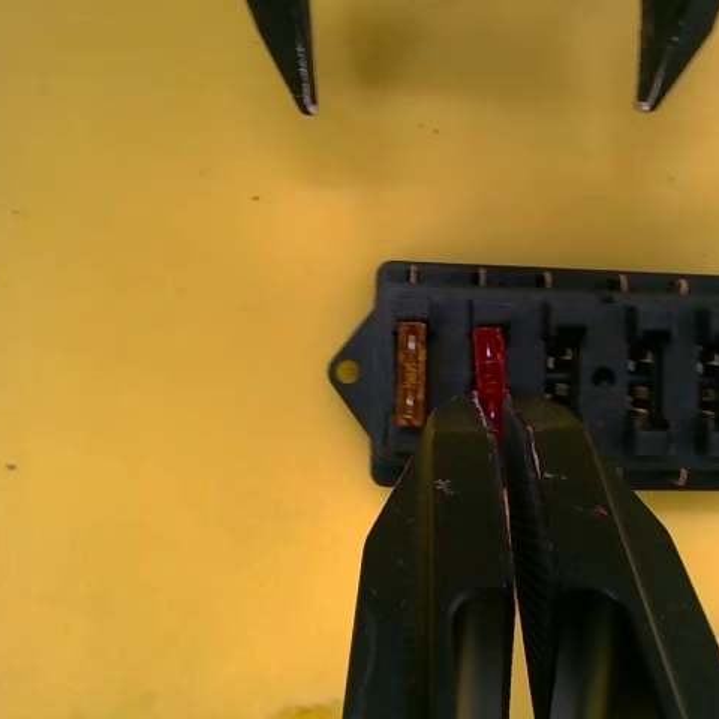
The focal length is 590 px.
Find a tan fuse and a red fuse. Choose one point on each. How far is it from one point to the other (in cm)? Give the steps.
Tan fuse: pixel (409, 372), depth ≈ 10.8 cm
Red fuse: pixel (489, 369), depth ≈ 10.6 cm
Offset across the image ≈ 1.4 cm
Depth offset = 10.8 - 10.6 = 0.2 cm
Total distance = √(offset across the image² + depth offset²) = √(1.4² + 0.2²) = 1.4 cm
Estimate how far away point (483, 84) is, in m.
0.138
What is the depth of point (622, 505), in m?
0.068
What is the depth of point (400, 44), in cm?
13.6
